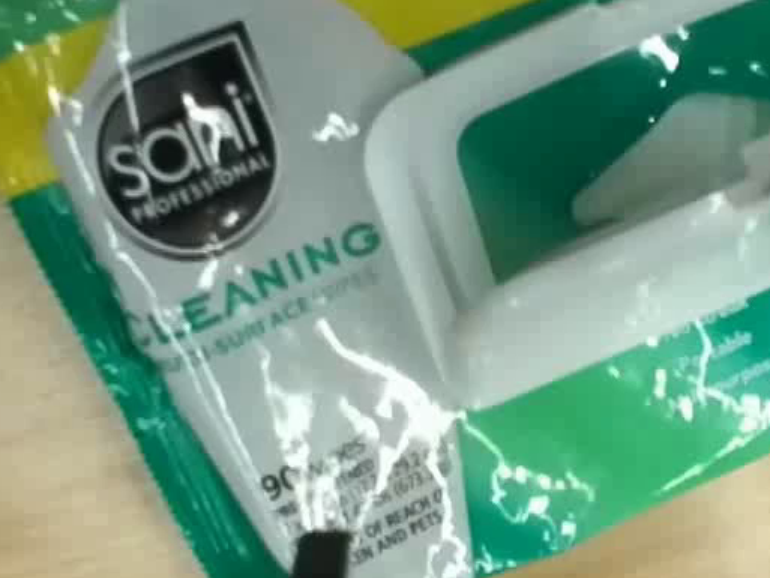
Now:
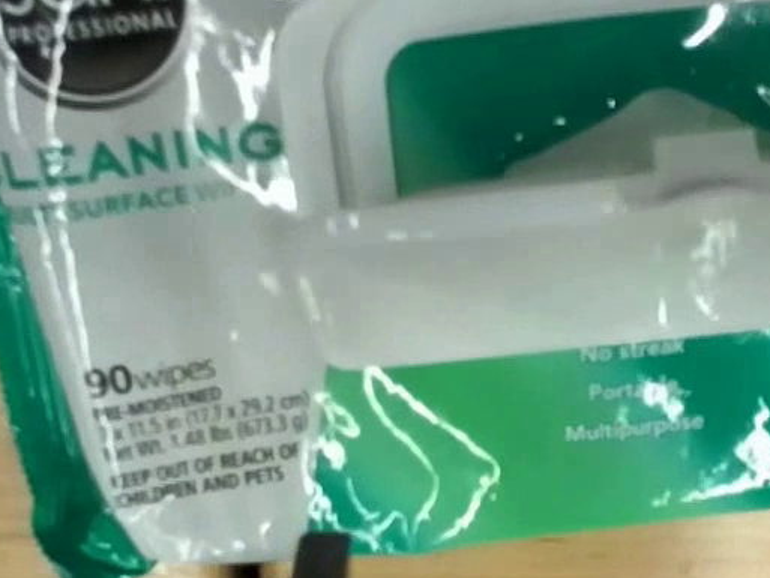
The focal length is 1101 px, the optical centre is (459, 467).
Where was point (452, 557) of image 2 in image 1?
[587, 545]
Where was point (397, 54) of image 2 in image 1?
[462, 134]
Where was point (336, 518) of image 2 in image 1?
[491, 540]
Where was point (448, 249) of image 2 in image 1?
[587, 285]
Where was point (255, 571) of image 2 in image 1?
out of view
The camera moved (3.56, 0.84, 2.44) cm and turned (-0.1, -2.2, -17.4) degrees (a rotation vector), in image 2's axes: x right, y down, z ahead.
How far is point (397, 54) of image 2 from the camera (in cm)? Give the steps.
In image 1: (462, 134)
Lens distortion: small
With the camera's turn undone = (462, 134) rotated by (0.1, 2.2, 17.4) degrees = (604, 154)
Shift in x = 604 - 397 = 207 px
Pixels from centre = 604 - 459 = 145 px
Depth = (focal length * move right - pixels from centre * move ahead) / shift = (1101 * 3.56 - 145 * 2.44) / 207 = (3919.56 - 353.8) / 207 = 3565.76 / 207 = 17.2 cm
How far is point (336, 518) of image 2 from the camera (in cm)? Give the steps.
In image 1: (491, 540)
Lens distortion: small
With the camera's turn undone = (491, 540) rotated by (0.1, 2.2, 17.4) degrees = (510, 551)
Shift in x = 510 - 336 = 174 px
Pixels from centre = 510 - 459 = 51 px
Depth = (focal length * move right - pixels from centre * move ahead) / shift = (1101 * 3.56 - 51 * 2.44) / 174 = (3919.56 - 124.44) / 174 = 3795.12 / 174 = 21.8 cm
